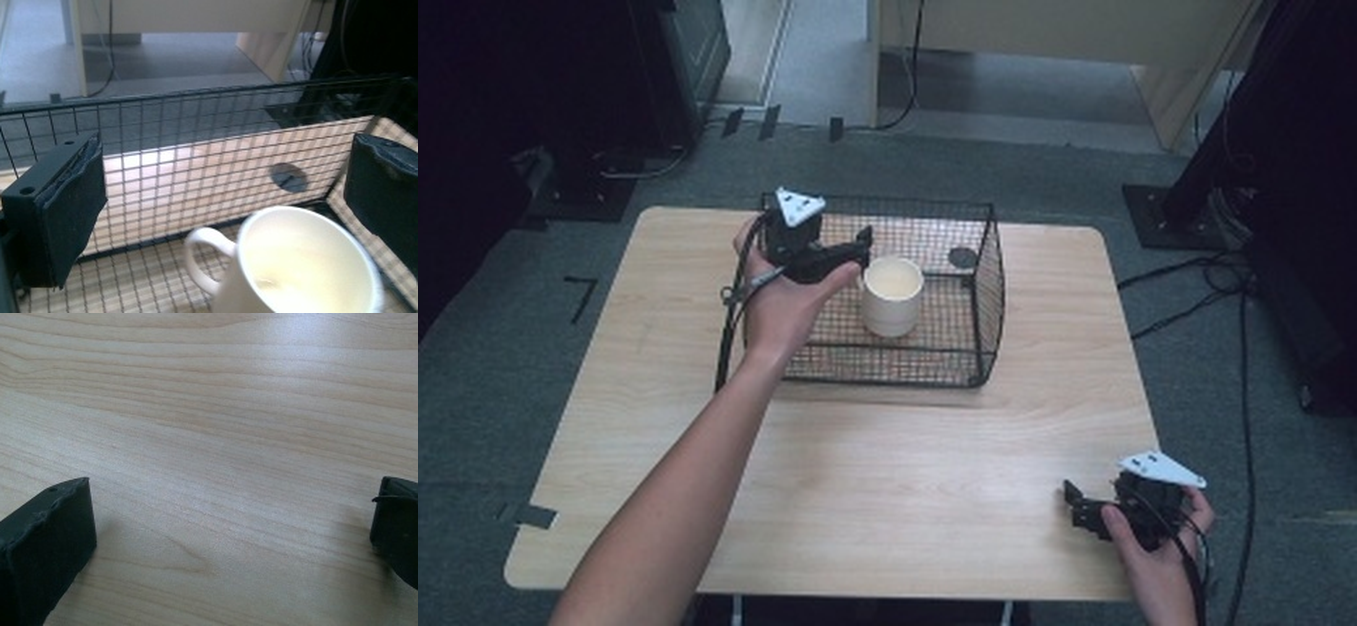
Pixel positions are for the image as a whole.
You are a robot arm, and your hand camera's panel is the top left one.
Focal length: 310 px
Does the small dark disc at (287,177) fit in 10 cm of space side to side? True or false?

True.

